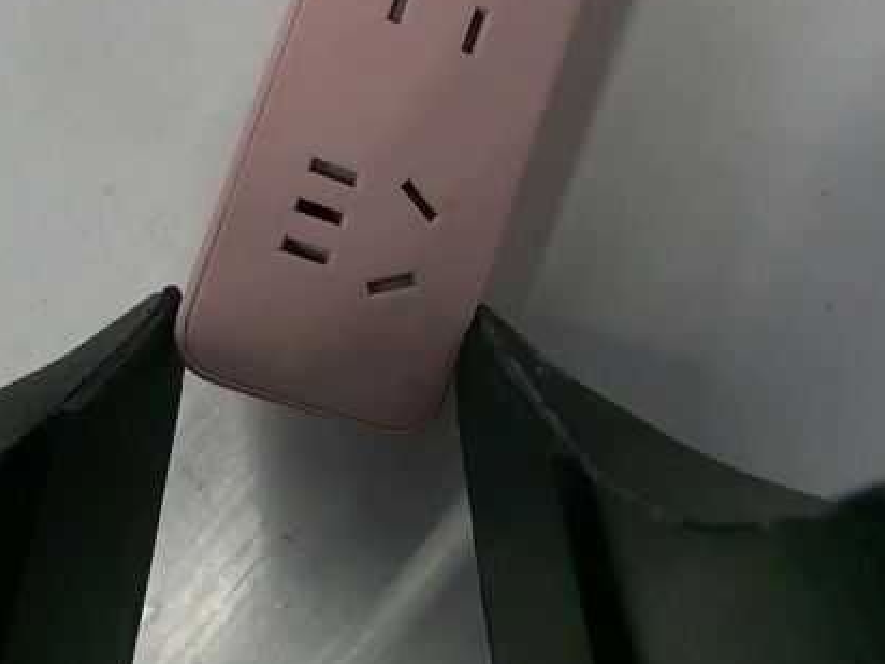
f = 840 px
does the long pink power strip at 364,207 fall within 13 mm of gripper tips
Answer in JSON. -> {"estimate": false}
